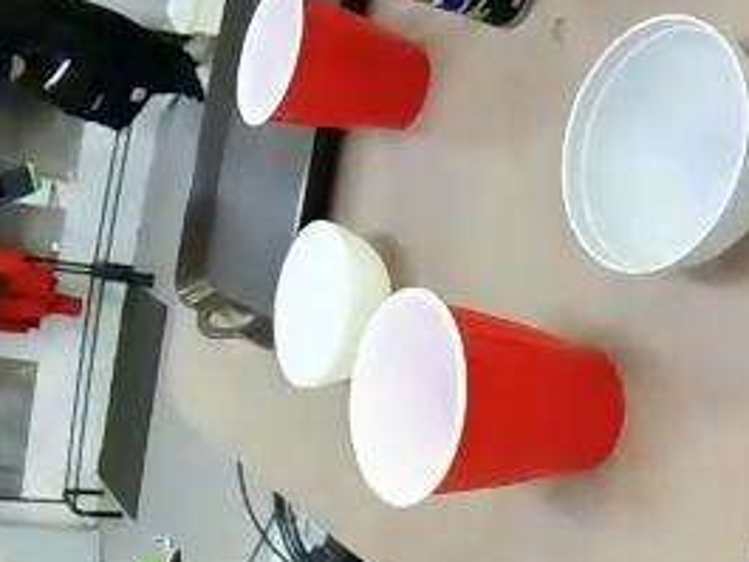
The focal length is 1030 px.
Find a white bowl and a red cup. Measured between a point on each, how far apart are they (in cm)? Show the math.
White bowl: pixel (668, 162), depth ~ 47.3 cm
Red cup: pixel (317, 66), depth ~ 61.3 cm
Gap in the image plane ~ 20.0 cm
Depth gap = 61.3 - 47.3 = 14.0 cm
Total distance = sqrt(gap in the image plane**2 + depth gap**2) = sqrt(20.0**2 + 14.0**2) = 24.4 cm
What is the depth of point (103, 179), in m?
3.579
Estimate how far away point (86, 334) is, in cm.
358.7
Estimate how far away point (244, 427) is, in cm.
86.6
